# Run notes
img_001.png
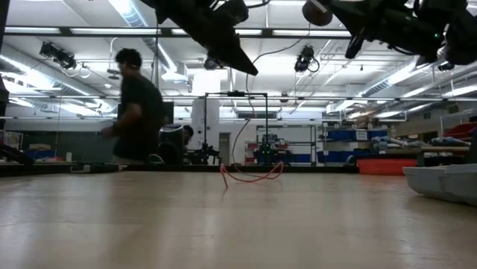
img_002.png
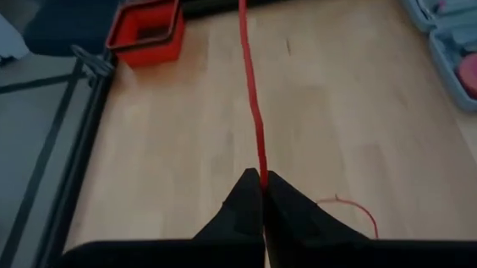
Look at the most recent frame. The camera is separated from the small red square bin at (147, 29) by fifty centimetres.
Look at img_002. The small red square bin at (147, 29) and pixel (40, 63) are one hundred ninety-four centimetres apart.
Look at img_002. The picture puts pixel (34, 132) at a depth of one hundred sixty centimetres.
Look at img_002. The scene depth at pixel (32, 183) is one hundred forty-one centimetres.
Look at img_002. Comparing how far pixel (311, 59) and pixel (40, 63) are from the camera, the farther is pixel (40, 63).
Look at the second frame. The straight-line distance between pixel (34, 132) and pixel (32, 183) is thirty-five centimetres.
